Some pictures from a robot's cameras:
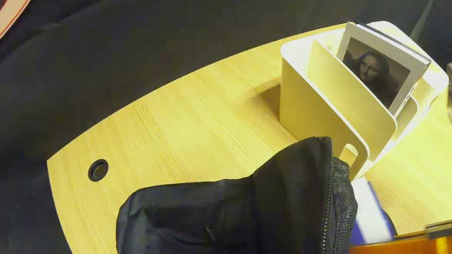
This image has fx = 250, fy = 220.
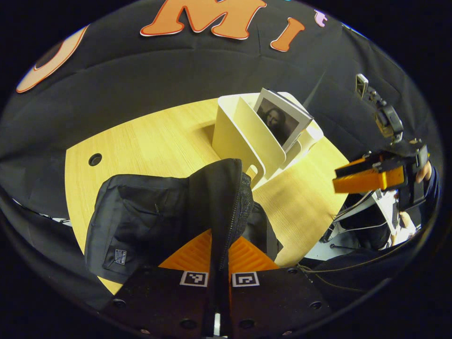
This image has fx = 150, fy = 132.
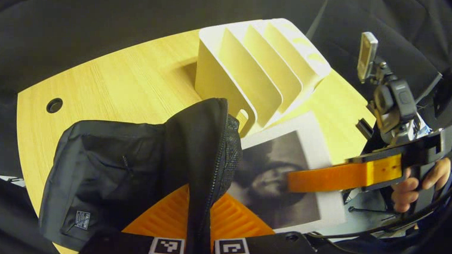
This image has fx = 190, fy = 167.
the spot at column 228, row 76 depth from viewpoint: 36.2 centimeters.
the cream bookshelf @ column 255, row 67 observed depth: 39.6 centimeters.
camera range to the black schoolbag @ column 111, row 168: 29.6 centimeters.
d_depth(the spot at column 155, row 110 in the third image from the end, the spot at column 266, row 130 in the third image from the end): 8.9 centimeters.
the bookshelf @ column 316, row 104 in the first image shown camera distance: 37.4 centimeters.
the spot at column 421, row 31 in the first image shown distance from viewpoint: 75.2 centimeters.
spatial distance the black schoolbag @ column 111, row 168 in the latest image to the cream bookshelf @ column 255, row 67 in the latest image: 37.4 centimeters.
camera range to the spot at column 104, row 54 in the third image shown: 50.7 centimeters.
